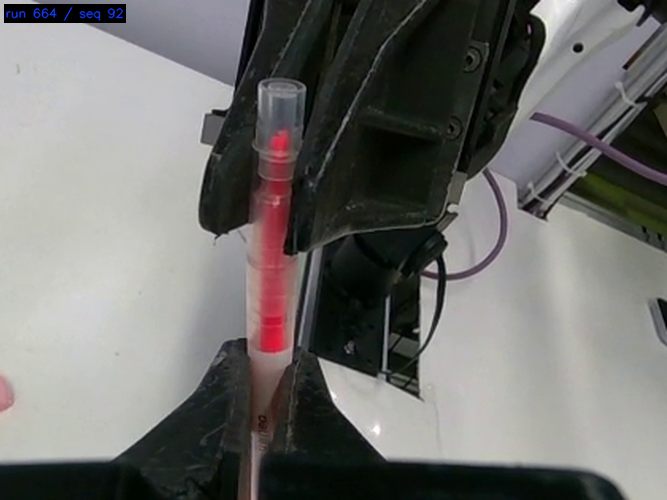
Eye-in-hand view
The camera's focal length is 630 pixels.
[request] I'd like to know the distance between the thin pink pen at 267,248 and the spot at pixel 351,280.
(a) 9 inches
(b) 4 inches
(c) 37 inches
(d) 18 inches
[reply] d
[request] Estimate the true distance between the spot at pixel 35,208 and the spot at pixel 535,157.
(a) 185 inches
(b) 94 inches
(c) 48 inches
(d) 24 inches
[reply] d
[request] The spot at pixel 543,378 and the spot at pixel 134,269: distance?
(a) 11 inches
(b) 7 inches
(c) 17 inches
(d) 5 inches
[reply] c
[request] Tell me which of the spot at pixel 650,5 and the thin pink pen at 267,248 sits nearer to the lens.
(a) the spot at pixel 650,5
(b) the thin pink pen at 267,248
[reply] b
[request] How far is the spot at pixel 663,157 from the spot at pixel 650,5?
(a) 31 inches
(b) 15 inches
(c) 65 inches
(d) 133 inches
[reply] d
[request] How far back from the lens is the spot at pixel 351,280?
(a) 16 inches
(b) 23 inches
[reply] b
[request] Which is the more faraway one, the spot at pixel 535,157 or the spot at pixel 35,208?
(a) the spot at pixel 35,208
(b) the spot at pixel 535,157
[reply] b
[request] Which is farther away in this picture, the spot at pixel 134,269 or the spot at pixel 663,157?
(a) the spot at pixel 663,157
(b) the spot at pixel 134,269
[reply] a
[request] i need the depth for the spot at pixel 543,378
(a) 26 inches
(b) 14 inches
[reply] a
